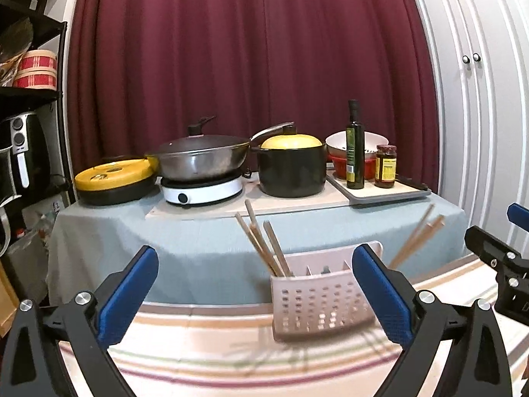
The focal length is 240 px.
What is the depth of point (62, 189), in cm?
75.9
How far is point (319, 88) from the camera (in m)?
0.971
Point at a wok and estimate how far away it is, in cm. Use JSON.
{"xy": [204, 160], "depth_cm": 61.2}
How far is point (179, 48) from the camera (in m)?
0.932
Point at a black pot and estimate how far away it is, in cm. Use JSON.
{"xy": [292, 168], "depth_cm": 67.1}
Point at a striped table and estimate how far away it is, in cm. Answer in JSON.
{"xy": [256, 375], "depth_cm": 26.9}
